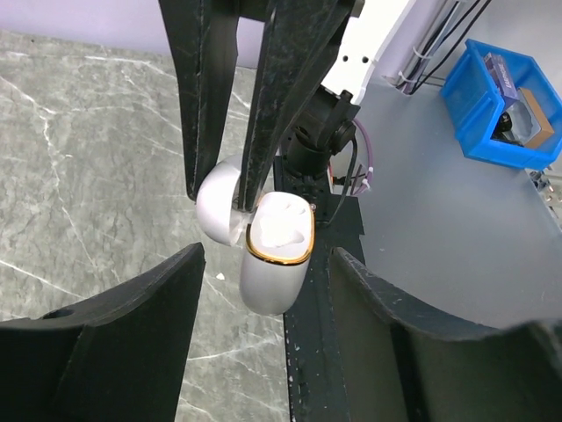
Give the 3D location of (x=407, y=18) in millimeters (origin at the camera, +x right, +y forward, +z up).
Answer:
(234, 627, 359)

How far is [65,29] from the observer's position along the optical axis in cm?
60.8

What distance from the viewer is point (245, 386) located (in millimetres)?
347

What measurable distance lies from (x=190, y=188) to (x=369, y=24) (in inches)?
13.25

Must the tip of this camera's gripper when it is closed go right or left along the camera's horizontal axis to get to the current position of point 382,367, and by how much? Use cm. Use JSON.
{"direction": "right", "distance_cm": 2.8}

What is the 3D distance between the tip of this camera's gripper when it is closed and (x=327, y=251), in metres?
0.32

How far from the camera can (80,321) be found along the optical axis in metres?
0.07

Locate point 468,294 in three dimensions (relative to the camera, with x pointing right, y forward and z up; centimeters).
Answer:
(25.8, 46.6, -11.2)

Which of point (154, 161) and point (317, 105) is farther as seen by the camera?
point (154, 161)

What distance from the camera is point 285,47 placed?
0.09 m

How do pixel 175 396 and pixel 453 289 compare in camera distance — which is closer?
pixel 175 396

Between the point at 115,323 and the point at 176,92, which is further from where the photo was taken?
the point at 176,92

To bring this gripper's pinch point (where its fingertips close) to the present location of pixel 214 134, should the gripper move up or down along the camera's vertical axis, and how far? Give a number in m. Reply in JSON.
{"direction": "up", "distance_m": 0.045}

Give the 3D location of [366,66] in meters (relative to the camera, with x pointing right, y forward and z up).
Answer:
(0.095, 0.374, 0.160)

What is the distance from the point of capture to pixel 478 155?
621 mm

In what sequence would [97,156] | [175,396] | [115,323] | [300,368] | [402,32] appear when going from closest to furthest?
1. [115,323]
2. [175,396]
3. [300,368]
4. [97,156]
5. [402,32]

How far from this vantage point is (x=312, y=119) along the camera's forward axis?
407mm

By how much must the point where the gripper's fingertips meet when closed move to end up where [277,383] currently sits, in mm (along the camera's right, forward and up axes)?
(4, 206, -159)

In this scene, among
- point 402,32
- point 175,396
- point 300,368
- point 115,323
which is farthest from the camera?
point 402,32

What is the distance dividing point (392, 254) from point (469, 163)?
0.944ft

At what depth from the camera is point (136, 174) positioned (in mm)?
461

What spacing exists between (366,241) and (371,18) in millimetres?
272

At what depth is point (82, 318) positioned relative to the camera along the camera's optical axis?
0.233 ft

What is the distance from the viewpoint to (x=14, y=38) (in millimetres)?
557

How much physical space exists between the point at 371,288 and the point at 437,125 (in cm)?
67.0

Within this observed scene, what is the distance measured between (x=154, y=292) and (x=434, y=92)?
79.4 centimetres

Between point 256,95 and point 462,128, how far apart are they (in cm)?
65.9
